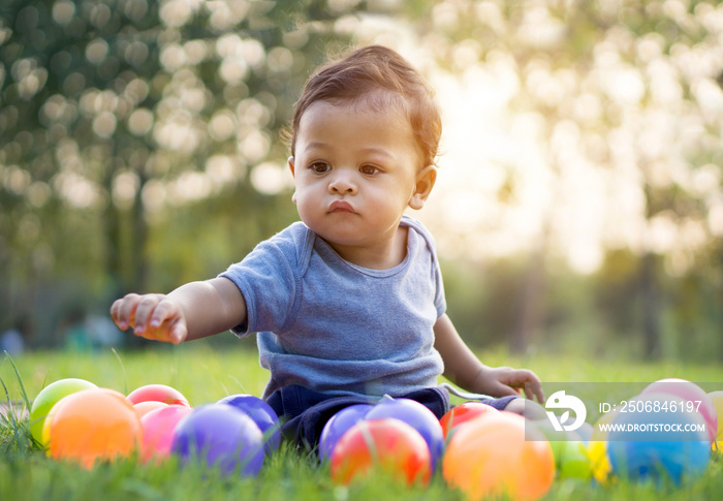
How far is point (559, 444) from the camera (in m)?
0.819
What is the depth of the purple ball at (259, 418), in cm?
86.7
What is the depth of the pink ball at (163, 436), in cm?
83.6
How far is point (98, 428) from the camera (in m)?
0.805
